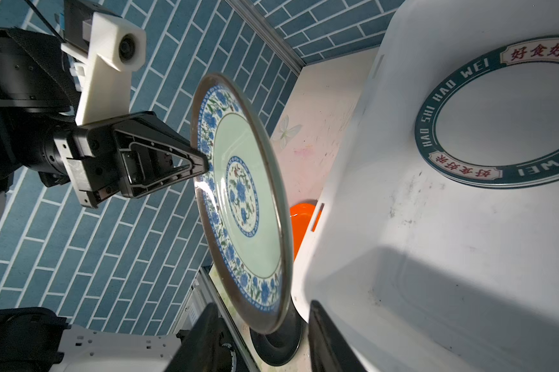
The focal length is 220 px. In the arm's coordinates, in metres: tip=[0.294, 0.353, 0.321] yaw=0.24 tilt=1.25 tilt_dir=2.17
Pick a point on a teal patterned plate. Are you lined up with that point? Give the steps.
Teal patterned plate: at (243, 193)
Going straight down, the gripper lands at: (439, 338)
Gap right in the image ≈ -0.031 m
Gap up in the image ≈ 0.081 m
Image right, in the arm's axes = (cos(yaw), sin(yaw)) = (cos(0.24), sin(0.24)) = (0.971, 0.238)
Image up, in the arm's axes = (-sin(yaw), cos(yaw)) = (-0.238, 0.971)
Move = gap right * image right + gap up * image up = -0.031 * (0.971, 0.238) + 0.081 * (-0.238, 0.971) = (-0.049, 0.071) m
Goal = tip + move = (0.294, 0.353) + (-0.049, 0.071) = (0.245, 0.424) m
Distance to move = sqrt((-0.049)^2 + 0.071^2) = 0.086 m
Lined up (within 0.02 m)? 0.086 >= 0.02, so no
